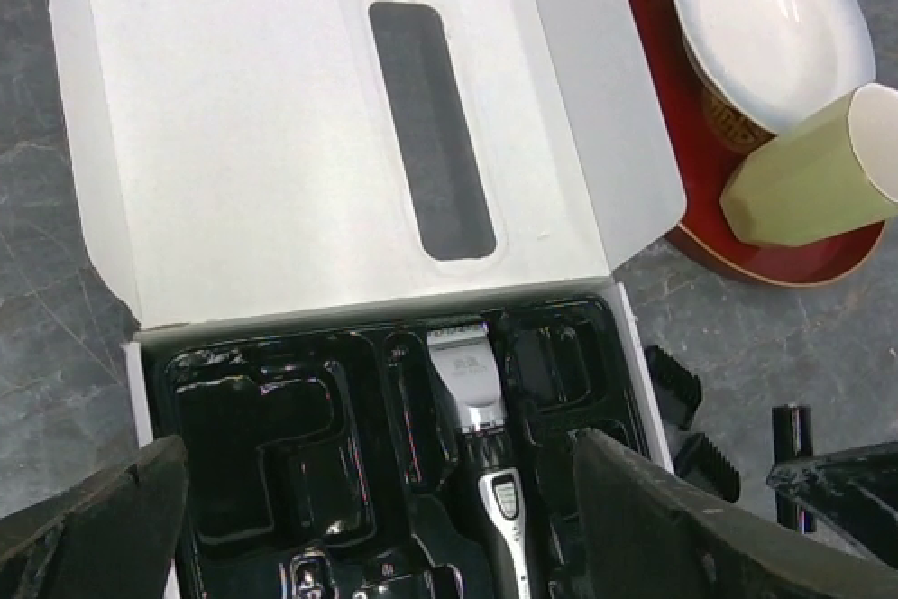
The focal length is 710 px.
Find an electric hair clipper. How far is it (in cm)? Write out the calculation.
Pixel: (462, 359)
Opposite edges: (469, 499), (520, 486)
Apparent size = √((520 − 469)² + (499 − 486)²) = 53 px
Real size ≈ 2.8 cm
Distance = focal length × real size / apparent size = 710 × 2.8 / 53 = 37.5 cm
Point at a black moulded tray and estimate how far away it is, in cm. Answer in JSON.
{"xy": [334, 576], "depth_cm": 32.4}
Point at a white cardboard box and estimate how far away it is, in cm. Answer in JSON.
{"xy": [242, 188], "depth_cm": 33.3}
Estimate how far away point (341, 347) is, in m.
0.351
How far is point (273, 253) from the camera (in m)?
0.332
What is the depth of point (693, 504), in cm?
10.1
